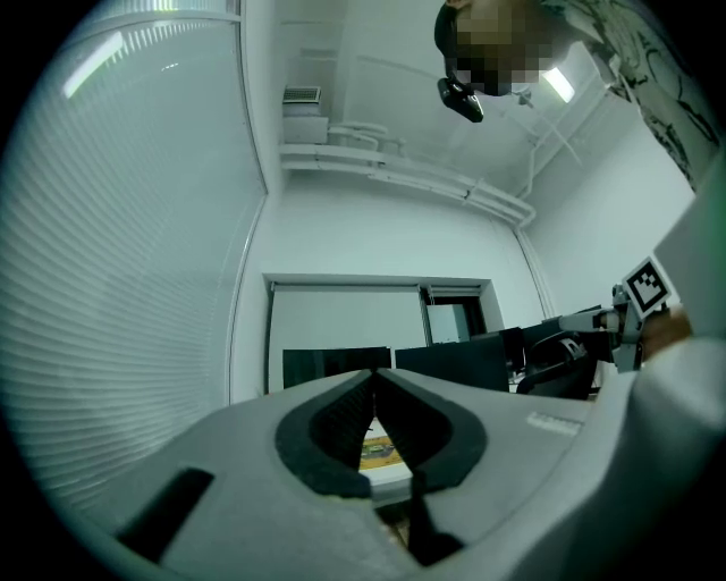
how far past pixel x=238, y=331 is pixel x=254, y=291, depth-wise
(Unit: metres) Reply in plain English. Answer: Pixel x=254, y=291 is more remote from the camera than pixel x=238, y=331 by 0.22m.
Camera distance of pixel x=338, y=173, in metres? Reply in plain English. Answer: Looking through the camera, pixel x=338, y=173 is about 1.76m away.
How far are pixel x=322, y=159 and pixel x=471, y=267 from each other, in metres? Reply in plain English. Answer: The vector from pixel x=322, y=159 to pixel x=471, y=267 has a length of 1.84m.
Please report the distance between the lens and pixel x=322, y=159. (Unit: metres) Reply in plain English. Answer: From the look of it, pixel x=322, y=159 is 1.43m from the camera.
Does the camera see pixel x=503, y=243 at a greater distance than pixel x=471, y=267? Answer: yes
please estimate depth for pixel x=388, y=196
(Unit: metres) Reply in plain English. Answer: Along the camera's viewing axis, pixel x=388, y=196 is 1.74m out.
